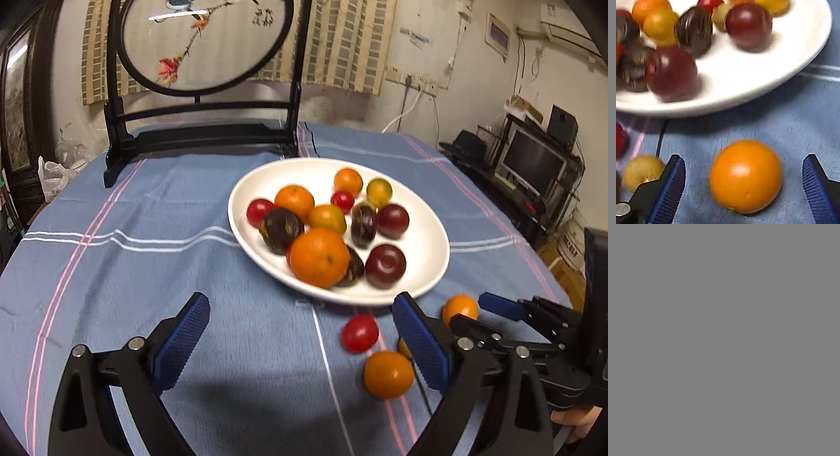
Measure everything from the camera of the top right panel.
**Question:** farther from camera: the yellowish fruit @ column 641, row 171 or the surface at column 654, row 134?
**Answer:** The surface at column 654, row 134.

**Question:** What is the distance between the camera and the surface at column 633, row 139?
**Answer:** 182 millimeters.

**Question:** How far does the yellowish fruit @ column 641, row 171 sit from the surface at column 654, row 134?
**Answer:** 45 millimeters.

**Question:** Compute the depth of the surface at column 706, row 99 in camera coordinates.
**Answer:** 148 millimeters.

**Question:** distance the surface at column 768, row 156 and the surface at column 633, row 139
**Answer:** 107 millimeters.

